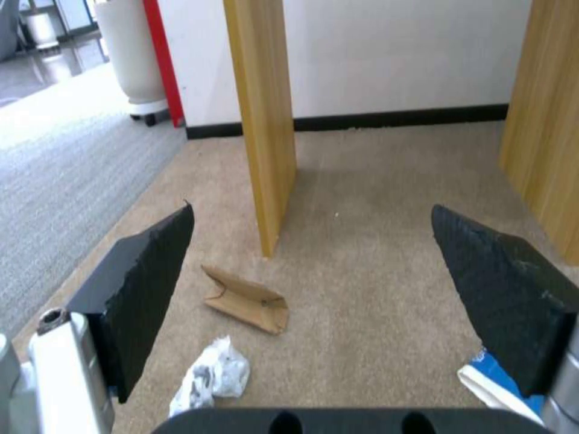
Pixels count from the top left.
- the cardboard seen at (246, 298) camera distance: 64.7cm.
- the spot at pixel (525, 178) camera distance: 76.7cm.
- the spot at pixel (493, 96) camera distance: 108.1cm.
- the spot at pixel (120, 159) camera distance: 137.0cm.
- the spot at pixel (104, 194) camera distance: 114.2cm.
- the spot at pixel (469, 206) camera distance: 78.4cm.
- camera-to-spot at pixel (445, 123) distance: 114.3cm.
